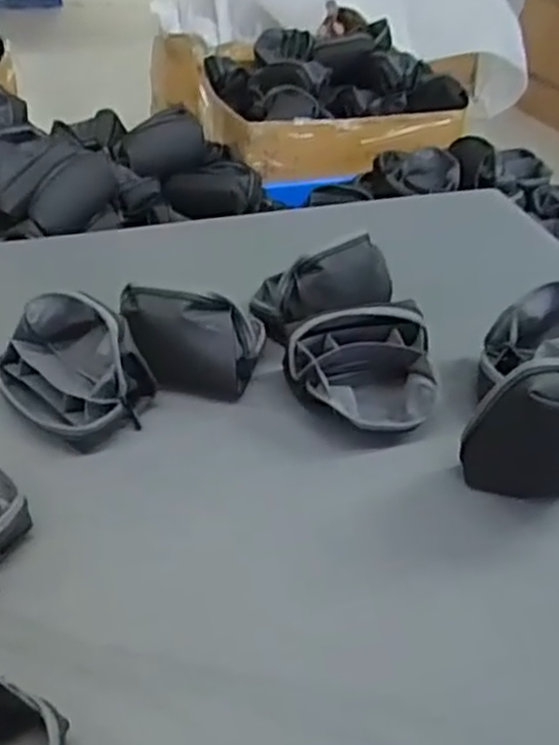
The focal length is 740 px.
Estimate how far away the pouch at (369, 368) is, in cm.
82.6
